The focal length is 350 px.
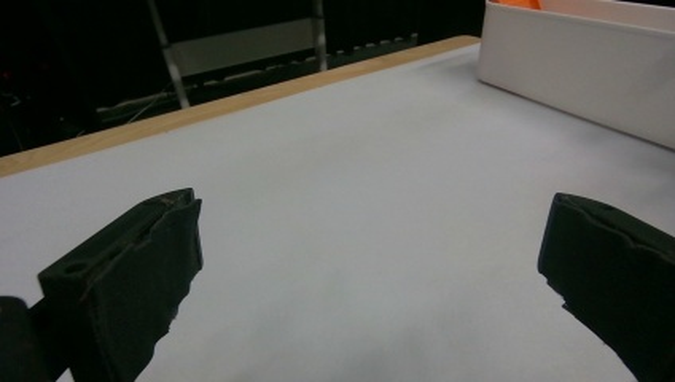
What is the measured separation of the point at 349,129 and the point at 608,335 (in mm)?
310

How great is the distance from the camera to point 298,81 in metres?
0.523

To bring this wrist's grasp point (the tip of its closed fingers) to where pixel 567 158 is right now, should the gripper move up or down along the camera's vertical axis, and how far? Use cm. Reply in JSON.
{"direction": "up", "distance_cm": 3.6}

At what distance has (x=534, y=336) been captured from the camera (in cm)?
18.3

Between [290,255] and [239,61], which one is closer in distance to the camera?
[290,255]

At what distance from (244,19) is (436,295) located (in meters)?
1.936

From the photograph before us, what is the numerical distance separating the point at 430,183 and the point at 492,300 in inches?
4.41

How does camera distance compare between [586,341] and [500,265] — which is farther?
[500,265]

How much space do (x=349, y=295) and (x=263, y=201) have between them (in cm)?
11.0

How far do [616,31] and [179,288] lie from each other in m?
0.403

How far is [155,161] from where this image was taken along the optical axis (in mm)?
328

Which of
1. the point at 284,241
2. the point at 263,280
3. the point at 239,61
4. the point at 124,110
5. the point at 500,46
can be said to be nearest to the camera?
the point at 263,280

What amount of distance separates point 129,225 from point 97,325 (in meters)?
0.021

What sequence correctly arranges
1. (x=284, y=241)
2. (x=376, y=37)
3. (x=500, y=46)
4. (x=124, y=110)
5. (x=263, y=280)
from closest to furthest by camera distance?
1. (x=263, y=280)
2. (x=284, y=241)
3. (x=500, y=46)
4. (x=124, y=110)
5. (x=376, y=37)

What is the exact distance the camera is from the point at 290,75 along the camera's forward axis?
6.853 feet

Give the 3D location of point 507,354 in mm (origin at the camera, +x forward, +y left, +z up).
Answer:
(176, -88, -84)

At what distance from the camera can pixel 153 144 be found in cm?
35.5

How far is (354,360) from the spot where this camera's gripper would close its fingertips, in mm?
103

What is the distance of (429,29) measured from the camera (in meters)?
1.508

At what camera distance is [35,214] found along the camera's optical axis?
272mm

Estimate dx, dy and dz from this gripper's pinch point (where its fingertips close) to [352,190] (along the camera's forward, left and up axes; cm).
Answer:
(17.2, -0.3, 0.7)

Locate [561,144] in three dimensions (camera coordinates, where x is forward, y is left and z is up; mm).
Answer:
(329, -216, 45)

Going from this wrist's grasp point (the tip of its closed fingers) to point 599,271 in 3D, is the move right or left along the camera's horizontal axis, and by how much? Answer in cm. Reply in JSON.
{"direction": "right", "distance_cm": 4.5}

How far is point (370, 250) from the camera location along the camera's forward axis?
9.20 inches

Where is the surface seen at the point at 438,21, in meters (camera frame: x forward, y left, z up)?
(1.452, -0.433, 0.718)

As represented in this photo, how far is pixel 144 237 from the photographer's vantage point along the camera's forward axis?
6.8 cm

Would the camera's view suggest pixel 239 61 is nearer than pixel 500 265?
No
